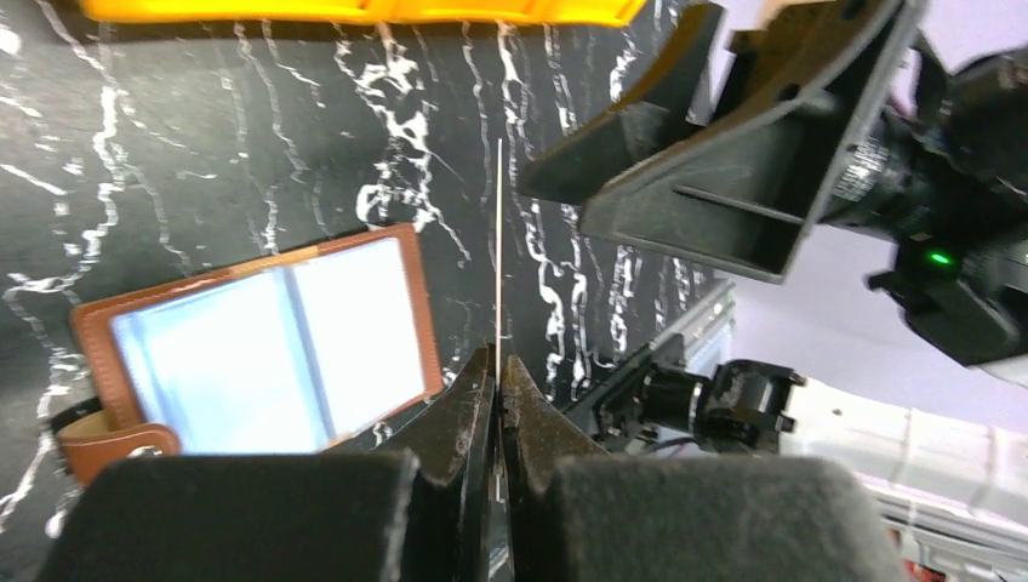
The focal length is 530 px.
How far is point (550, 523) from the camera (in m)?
0.036
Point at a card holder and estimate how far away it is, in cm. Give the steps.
Position in the image: (198, 381)
Opposite edges: (69, 409), (431, 319)
Apparent size = √((431 − 69)² + (409 − 319)²) = 373 px
Real size ≈ 16.6 cm
Distance from the camera = focal length × real size ÷ apparent size = 530 × 16.6 ÷ 373 = 23.6 cm
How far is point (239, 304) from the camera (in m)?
0.227
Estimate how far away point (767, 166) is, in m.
0.187
